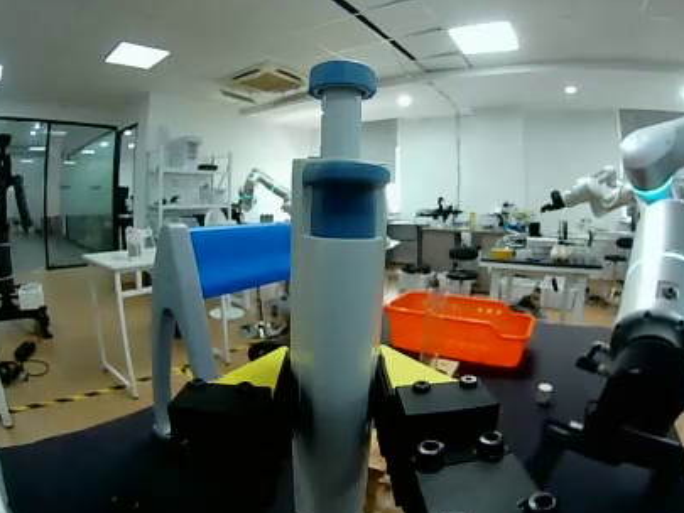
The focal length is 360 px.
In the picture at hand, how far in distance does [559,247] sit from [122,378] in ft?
8.423

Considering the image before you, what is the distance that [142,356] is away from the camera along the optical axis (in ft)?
6.949

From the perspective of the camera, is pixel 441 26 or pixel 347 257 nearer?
pixel 347 257

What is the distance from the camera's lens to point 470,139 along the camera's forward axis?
16.529ft

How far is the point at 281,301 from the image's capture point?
128.84 inches

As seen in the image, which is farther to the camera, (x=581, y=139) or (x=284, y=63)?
(x=581, y=139)

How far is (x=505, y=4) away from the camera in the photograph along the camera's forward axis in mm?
2058

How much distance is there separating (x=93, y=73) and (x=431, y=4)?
385.6 cm

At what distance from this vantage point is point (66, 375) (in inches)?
64.54

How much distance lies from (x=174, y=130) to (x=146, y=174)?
2.536ft

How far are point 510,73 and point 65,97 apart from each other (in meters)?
6.051

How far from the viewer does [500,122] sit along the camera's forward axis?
471.5cm

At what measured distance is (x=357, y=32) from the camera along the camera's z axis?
2.801 m

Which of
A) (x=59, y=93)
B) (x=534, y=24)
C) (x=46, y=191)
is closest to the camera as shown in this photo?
(x=534, y=24)

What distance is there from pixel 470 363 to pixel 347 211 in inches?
24.43

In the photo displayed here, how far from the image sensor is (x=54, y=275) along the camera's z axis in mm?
3787

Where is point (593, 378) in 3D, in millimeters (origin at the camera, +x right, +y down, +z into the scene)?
(441, 229, 492)

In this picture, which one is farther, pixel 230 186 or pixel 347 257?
pixel 230 186

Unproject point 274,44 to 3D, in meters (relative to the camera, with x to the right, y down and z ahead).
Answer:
(-0.663, -2.081, 3.049)

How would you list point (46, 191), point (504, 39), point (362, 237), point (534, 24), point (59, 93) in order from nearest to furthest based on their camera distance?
point (362, 237) → point (534, 24) → point (504, 39) → point (59, 93) → point (46, 191)

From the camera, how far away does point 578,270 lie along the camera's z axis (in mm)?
1529

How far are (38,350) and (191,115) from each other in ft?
13.117

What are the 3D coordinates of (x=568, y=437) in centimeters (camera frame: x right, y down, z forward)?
(16.9, 14.2, 20.5)
